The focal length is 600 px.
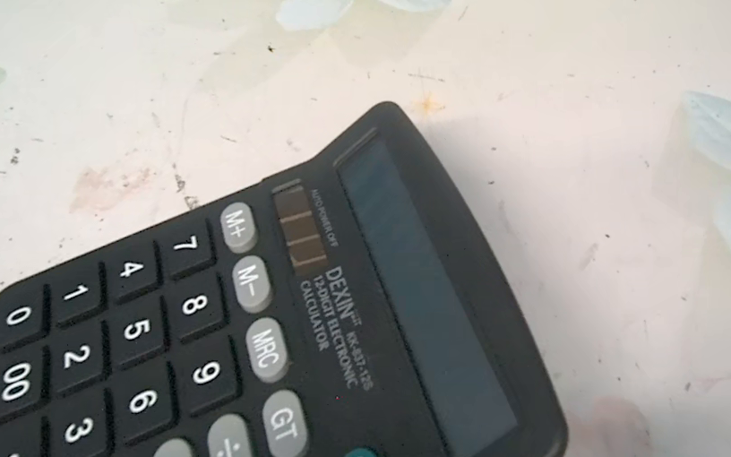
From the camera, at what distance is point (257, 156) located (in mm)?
256

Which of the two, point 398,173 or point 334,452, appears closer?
point 334,452

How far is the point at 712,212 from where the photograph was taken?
0.698 feet

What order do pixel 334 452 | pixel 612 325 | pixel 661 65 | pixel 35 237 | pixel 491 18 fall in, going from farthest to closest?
1. pixel 491 18
2. pixel 661 65
3. pixel 35 237
4. pixel 612 325
5. pixel 334 452

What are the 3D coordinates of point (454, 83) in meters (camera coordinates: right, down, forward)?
(0.043, -0.062, 0.272)

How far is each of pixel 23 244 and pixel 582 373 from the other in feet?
0.665

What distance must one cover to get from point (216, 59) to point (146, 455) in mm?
187

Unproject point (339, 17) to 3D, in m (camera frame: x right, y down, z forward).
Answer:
(-0.011, -0.102, 0.312)

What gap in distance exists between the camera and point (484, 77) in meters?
0.273

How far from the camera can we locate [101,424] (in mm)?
171

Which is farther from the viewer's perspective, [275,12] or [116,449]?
[275,12]

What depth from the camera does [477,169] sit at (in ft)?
0.778

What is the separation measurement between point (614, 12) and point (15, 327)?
286 millimetres

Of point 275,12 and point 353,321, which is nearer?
point 353,321

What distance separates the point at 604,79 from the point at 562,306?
122mm

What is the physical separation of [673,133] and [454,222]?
12.8 cm

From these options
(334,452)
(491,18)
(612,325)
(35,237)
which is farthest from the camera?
(491,18)

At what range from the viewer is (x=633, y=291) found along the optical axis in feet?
0.636

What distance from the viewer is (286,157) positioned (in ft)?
0.835

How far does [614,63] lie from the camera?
27.2cm

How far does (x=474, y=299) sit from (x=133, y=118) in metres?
0.187

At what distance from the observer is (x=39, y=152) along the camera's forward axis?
0.269 m

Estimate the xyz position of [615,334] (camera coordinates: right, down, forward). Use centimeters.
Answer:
(8.0, 3.1, 18.5)
